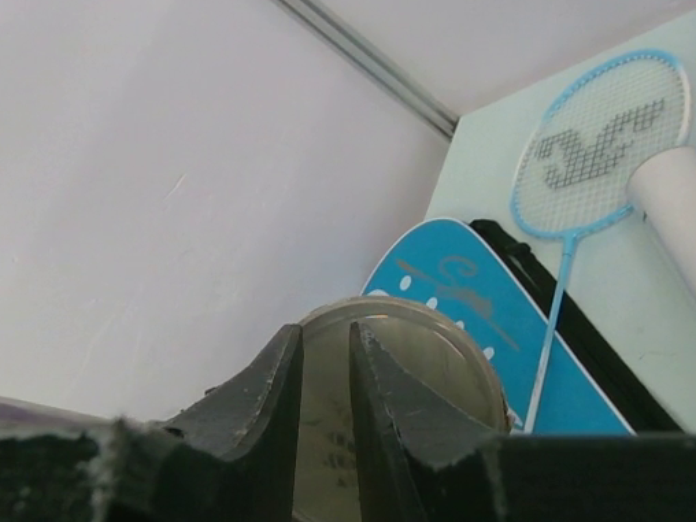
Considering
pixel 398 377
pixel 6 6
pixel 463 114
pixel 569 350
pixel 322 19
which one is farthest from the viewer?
pixel 463 114

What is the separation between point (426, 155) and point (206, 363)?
0.492 metres

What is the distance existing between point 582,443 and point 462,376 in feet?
0.391

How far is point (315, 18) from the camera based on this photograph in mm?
781

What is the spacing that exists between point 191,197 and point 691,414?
1.875 feet

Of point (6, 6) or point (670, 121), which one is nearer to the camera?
point (670, 121)

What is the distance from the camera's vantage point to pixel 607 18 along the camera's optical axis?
2.094 feet

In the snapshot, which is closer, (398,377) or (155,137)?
(398,377)

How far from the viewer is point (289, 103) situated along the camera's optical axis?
0.773 metres

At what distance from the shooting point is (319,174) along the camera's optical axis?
2.596 ft

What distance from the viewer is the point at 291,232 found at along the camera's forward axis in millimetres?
759

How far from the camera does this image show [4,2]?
58.8 centimetres

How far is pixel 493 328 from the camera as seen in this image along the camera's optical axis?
56.4 centimetres

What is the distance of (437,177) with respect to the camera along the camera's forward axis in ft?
2.984

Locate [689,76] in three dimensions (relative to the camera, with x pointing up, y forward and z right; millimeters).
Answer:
(180, 535, 332)

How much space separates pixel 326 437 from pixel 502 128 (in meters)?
0.693

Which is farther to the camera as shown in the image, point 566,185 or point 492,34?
point 492,34

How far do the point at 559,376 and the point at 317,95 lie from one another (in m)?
0.529

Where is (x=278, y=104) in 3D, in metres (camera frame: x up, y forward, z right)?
(0.221, 0.764, -0.099)

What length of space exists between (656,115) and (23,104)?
0.672 meters

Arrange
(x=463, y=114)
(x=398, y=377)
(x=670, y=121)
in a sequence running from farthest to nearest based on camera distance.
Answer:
(x=463, y=114) → (x=670, y=121) → (x=398, y=377)

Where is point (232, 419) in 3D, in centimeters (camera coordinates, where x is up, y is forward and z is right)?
(-2.5, 8.3, -1.8)

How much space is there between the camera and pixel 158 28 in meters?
0.680
